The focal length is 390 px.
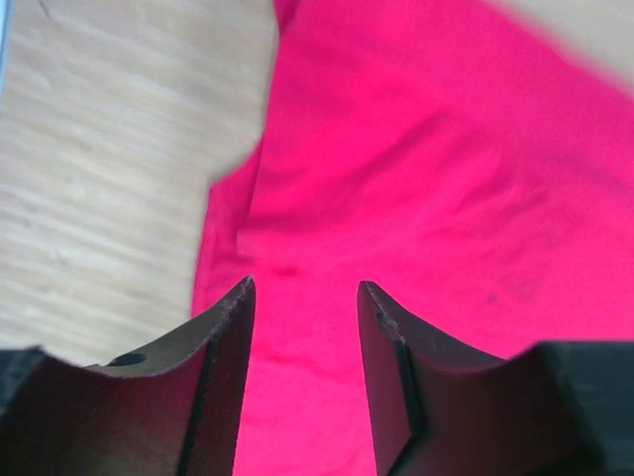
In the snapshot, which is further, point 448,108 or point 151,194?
point 151,194

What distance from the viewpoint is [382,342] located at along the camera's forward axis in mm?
101

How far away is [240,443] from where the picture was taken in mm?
357

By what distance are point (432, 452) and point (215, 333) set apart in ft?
0.173

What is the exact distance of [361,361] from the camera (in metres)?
0.329

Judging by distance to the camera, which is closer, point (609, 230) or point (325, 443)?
point (609, 230)

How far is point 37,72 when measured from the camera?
0.251 meters

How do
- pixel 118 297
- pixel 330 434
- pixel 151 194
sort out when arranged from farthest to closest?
pixel 330 434, pixel 118 297, pixel 151 194

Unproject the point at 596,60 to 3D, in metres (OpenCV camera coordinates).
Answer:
(0.183, -0.117, 0.252)

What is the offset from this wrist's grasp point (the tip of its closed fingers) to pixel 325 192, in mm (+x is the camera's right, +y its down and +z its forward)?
(9, -52, 128)

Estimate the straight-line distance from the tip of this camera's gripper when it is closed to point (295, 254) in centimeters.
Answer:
14.5

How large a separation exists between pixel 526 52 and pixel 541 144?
0.201 feet

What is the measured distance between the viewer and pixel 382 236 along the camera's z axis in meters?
0.290

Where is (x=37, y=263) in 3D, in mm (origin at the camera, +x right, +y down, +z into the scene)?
(-215, 18, 295)

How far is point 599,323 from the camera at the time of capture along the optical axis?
320 millimetres

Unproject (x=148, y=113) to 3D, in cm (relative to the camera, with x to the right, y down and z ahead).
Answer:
(-11.4, -8.5, 26.0)

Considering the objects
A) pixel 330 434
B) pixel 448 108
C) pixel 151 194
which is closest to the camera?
pixel 448 108

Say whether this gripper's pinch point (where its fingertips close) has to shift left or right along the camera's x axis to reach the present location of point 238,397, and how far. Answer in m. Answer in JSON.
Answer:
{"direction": "left", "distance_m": 0.020}

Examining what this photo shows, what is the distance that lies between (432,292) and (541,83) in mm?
164

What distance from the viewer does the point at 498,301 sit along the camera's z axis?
31.1cm

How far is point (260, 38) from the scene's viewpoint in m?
0.246

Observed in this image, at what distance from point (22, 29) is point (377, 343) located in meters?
0.291

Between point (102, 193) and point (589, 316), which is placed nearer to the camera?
point (102, 193)

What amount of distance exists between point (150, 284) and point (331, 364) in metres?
0.161

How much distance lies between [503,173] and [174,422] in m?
0.273

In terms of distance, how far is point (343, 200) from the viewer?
0.917ft

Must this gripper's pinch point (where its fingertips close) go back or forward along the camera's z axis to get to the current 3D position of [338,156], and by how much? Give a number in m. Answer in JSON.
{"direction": "forward", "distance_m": 0.120}
